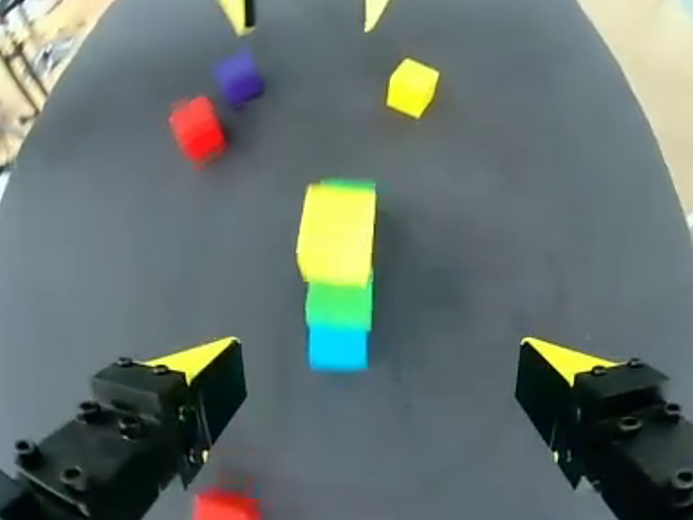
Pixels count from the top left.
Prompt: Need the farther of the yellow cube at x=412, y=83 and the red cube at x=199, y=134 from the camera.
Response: The yellow cube

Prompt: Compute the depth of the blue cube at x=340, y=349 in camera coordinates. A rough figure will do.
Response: 19 centimeters

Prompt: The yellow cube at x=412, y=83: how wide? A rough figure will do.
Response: 4 centimeters

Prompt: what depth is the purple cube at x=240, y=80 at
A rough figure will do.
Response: 28 centimeters

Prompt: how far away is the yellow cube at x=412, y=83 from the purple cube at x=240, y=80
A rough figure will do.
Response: 14 centimeters

